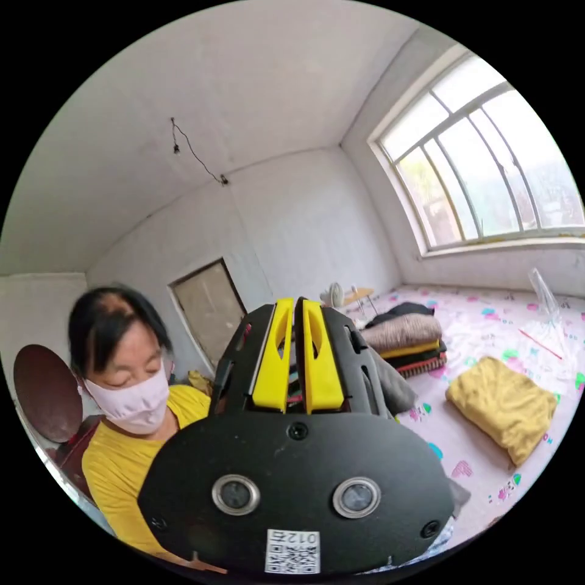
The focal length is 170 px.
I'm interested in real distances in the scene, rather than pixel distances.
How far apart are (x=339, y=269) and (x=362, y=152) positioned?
89.82 inches

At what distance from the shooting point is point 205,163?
211.4 centimetres

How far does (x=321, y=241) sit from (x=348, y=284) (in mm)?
927

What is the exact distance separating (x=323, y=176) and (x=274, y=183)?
3.019 ft

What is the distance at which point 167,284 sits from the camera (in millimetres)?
2834

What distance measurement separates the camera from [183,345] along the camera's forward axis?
3.055 m

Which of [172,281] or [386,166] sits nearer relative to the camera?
[386,166]

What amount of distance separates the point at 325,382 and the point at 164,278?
376.8 centimetres

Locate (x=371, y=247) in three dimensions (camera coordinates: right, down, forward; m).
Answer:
(1.485, -0.970, 2.984)

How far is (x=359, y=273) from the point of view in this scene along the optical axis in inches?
120.18

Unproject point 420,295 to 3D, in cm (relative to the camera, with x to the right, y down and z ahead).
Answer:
(197.0, -4.7, 222.6)

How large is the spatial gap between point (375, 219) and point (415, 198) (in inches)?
35.08

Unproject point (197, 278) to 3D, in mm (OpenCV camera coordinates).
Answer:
(-1809, -365, 2920)

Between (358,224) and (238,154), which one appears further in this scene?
(358,224)

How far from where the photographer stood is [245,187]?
2663 millimetres

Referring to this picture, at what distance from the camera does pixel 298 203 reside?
2.767 m

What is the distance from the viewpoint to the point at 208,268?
290.3 centimetres

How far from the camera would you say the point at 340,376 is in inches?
2.63

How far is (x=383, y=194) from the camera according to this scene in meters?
2.488

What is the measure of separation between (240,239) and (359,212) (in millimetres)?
2250
